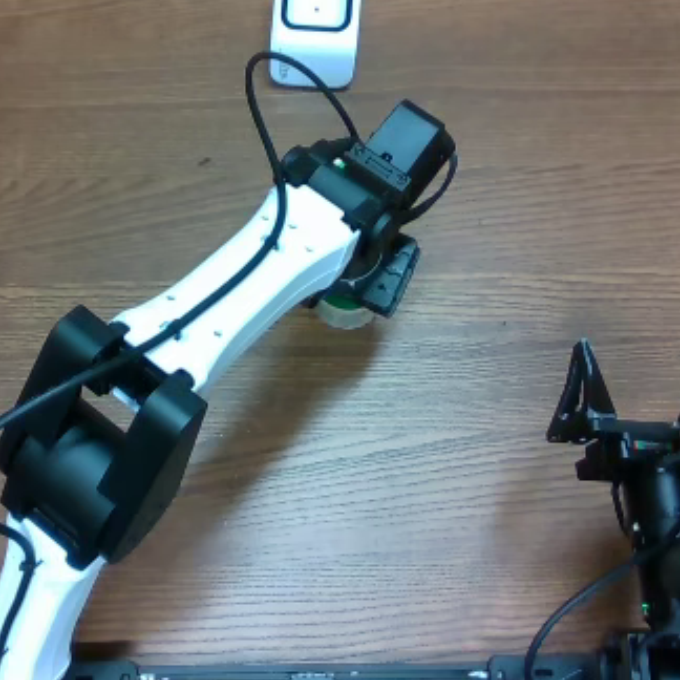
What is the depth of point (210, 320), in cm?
52.6
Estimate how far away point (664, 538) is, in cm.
67.1
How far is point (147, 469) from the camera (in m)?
0.489
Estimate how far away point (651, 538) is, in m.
0.680
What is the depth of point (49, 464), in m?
0.522
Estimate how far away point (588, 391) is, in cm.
70.0
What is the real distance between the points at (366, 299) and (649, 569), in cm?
28.9
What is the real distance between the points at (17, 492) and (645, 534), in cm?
44.2
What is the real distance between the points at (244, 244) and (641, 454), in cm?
33.4
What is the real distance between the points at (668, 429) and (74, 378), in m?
0.441
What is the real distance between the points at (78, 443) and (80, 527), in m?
0.045
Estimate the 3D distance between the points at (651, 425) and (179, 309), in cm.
37.7
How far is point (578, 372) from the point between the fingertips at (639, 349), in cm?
5.5
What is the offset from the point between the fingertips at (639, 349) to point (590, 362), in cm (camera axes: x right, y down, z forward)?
-4.9, 0.8, -2.8
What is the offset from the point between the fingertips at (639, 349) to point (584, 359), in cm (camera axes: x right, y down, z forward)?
-5.2, 0.7, -2.5
